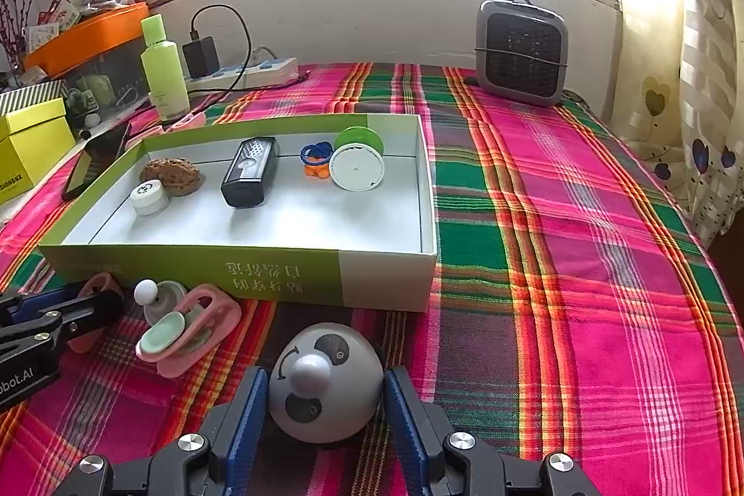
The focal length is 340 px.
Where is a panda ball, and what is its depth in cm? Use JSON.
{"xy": [325, 385], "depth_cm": 11.1}
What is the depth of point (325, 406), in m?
0.111
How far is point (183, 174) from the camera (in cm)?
22.4
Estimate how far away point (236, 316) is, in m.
0.150
